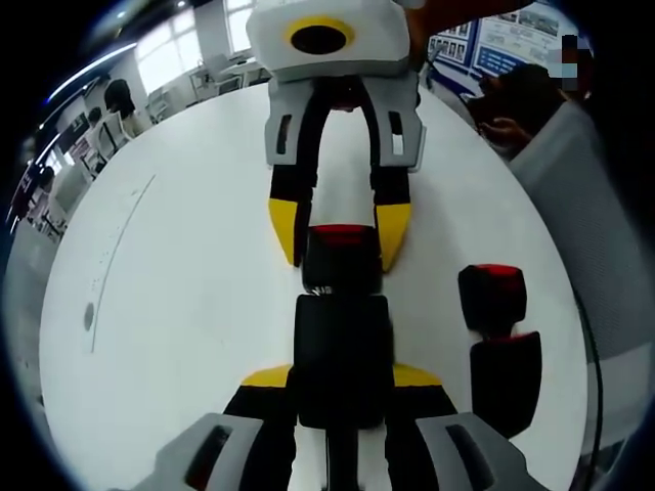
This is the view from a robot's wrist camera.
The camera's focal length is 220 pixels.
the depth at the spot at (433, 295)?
approximately 14.5 cm

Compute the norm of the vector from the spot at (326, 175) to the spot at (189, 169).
approximately 20.8 cm

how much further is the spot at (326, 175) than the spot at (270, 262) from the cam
approximately 4.6 cm

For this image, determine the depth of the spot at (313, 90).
approximately 10.3 cm

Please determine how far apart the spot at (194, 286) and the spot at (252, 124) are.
approximately 28.3 cm

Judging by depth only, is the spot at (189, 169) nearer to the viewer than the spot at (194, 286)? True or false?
false

